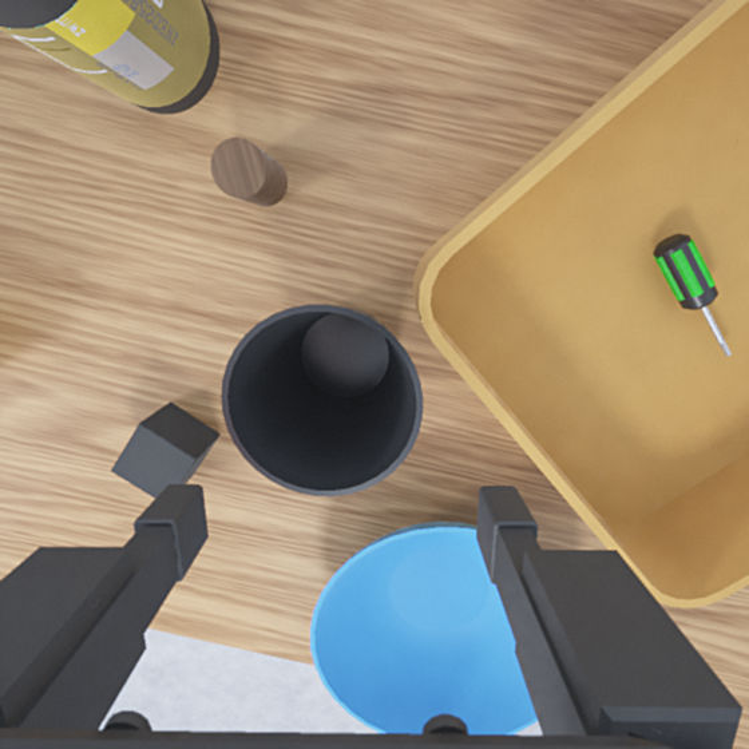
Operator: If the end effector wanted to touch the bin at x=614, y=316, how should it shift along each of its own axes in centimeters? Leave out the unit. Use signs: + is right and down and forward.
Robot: [15.7, -2.7, 18.1]
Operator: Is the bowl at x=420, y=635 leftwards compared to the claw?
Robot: No.
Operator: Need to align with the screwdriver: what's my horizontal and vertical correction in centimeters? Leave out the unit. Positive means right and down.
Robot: [18.5, -5.1]
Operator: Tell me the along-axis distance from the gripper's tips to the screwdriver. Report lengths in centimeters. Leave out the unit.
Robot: 16.0
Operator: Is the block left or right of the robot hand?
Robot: left
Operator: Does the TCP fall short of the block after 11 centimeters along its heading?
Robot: Yes.
